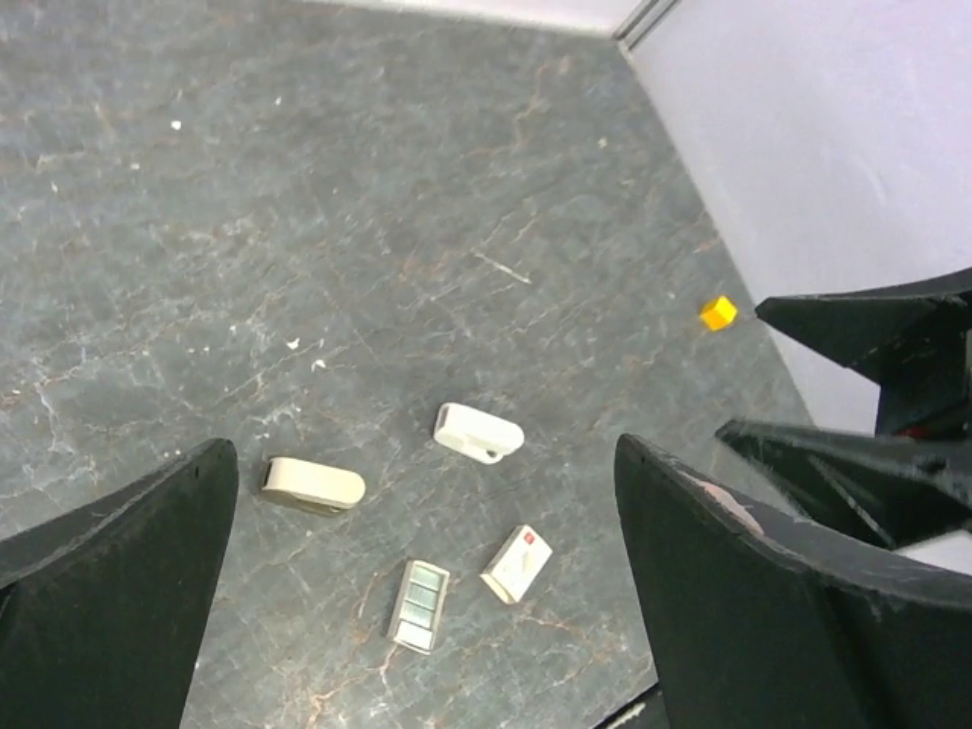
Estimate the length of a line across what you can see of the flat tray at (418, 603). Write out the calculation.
Actual size ≈ 5.8 cm
Opposite edges: (408, 648), (428, 563)
Size in the image = sqrt((428 - 408)^2 + (648 - 563)^2) = 87 px
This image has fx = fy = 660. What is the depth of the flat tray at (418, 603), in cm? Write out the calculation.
Distance from the camera = focal length * actual size / size in the image = 660 * 5.8 / 87 = 44.0 cm
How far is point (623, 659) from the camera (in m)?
0.54
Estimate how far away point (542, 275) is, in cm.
65.4
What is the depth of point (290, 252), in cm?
52.8
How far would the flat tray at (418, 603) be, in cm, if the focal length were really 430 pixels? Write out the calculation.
Distance from the camera = focal length * actual size / size in the image = 430 * 5.8 / 87 = 28.7 cm
